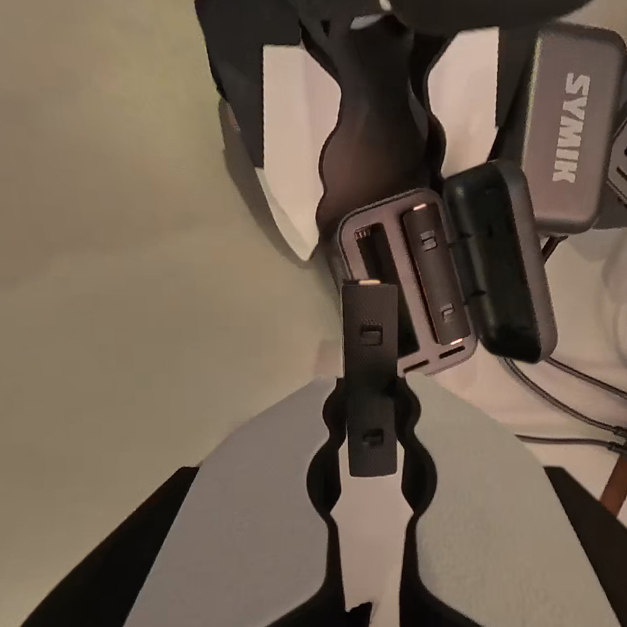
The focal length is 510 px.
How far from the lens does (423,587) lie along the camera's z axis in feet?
0.211

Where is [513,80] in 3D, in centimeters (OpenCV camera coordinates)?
(7.4, -8.1, 19.8)

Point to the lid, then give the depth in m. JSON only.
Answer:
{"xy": [497, 261], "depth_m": 0.205}

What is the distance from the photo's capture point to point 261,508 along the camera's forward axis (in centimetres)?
8.2

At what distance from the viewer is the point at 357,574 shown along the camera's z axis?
281 mm

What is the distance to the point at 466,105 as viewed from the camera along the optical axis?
0.201 metres

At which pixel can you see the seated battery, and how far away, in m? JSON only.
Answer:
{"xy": [432, 274], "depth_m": 0.213}

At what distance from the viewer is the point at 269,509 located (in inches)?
3.22

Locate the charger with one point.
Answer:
(395,280)

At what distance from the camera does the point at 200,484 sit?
8.9 centimetres

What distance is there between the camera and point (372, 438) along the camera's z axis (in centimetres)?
14.5

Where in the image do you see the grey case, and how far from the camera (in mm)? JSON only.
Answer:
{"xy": [570, 129], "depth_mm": 210}

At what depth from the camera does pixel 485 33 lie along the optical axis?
186 mm

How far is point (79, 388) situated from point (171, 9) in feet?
0.545

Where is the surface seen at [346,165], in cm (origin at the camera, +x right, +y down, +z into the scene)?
(1.8, -6.6, 26.1)
